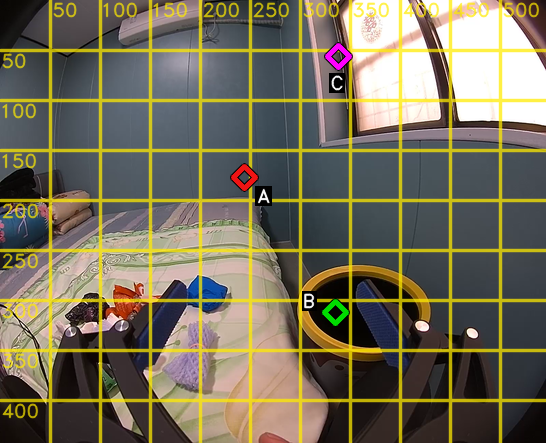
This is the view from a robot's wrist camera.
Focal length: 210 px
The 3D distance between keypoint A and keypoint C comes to 124.6 cm.
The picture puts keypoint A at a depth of 180.8 cm.
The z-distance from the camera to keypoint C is 87.1 cm.
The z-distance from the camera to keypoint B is 47.5 cm.
